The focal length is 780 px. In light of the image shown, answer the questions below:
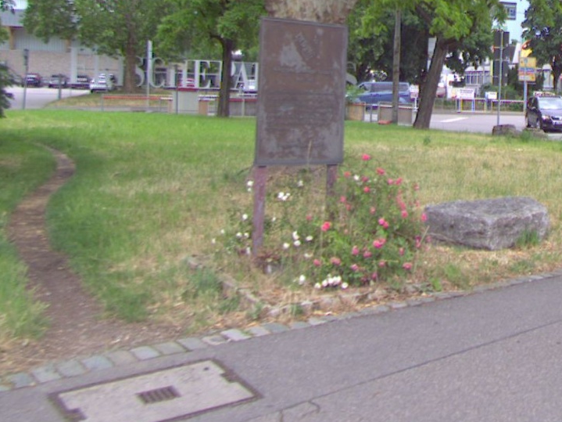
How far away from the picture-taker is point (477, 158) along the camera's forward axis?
50.0 feet

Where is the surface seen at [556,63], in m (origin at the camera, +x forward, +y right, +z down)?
(59.80, 22.37, -11.37)

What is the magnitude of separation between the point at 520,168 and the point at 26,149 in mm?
10103

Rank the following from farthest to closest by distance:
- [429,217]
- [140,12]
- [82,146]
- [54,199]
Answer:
[140,12] > [82,146] > [54,199] > [429,217]

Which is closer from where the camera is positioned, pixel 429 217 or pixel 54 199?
pixel 429 217

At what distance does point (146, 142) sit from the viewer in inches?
752

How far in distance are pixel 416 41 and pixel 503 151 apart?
39.4 m

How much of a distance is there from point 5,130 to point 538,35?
46.6 m

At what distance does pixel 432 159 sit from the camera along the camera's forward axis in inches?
595

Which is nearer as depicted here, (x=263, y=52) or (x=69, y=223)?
(x=263, y=52)

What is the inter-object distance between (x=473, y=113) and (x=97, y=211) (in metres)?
42.5

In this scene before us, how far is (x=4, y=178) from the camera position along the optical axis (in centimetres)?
1168

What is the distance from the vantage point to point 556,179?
10823 mm

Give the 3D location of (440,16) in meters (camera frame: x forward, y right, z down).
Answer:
(23.87, 5.04, -5.93)

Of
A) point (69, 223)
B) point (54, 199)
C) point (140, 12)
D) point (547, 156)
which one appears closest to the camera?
point (69, 223)

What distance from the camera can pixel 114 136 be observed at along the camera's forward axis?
20926 mm

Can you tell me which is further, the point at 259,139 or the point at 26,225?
the point at 26,225

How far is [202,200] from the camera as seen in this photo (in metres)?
8.57

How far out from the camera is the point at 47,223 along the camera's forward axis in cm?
820

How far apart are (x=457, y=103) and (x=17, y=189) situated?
49.4 metres

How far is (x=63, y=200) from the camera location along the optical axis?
9.28 meters

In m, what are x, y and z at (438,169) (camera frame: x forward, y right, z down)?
(13.11, 2.70, -0.66)

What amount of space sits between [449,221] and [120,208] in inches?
137
